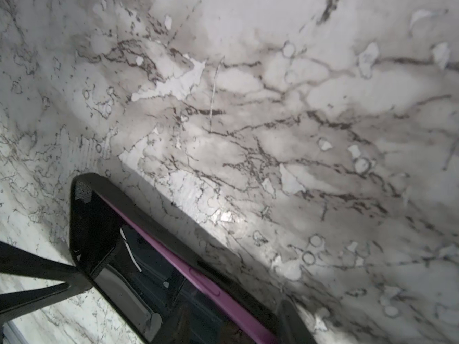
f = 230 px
the black phone case near x=185, y=247 forward offset from the fingertips along the gripper's pointing direction	3 cm.
the black phone case near x=185, y=247 left/right of gripper	Left.
